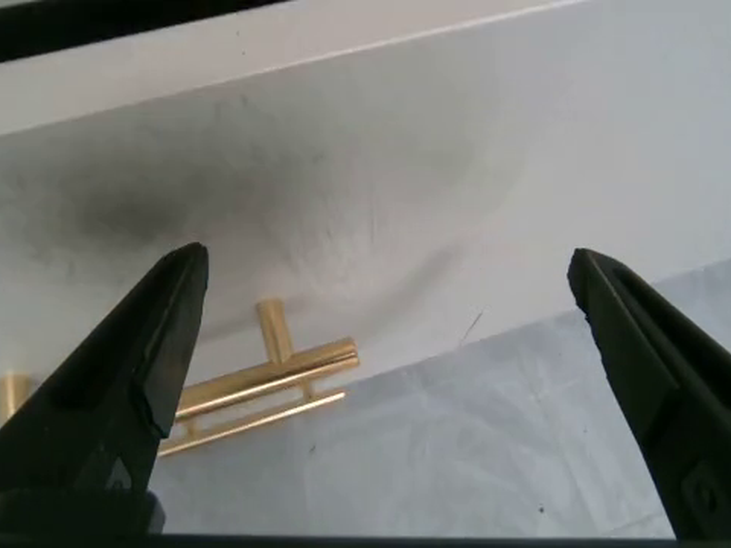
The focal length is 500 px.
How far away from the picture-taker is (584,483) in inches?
22.35

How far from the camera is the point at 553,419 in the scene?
599 mm

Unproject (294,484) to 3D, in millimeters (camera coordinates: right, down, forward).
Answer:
(-85, 249, 580)

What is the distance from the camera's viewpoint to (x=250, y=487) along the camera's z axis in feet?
1.903

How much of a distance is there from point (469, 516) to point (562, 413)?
16.6cm

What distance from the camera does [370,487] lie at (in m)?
0.576

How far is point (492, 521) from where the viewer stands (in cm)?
55.3

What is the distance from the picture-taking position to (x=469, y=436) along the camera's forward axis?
59.4 centimetres

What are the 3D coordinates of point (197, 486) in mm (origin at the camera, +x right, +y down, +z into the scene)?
(-202, 253, 583)

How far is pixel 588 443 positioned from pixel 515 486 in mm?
103

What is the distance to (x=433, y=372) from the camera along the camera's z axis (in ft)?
2.050

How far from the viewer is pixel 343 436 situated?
23.57 inches

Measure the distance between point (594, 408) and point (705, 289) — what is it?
237 mm

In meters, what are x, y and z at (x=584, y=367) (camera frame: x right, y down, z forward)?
(0.272, 0.117, 0.624)

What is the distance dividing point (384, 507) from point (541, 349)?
10.77 inches

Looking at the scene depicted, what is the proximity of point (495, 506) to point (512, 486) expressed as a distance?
0.030 metres

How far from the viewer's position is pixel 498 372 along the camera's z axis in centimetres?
62.3

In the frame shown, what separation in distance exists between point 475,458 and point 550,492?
0.089 metres
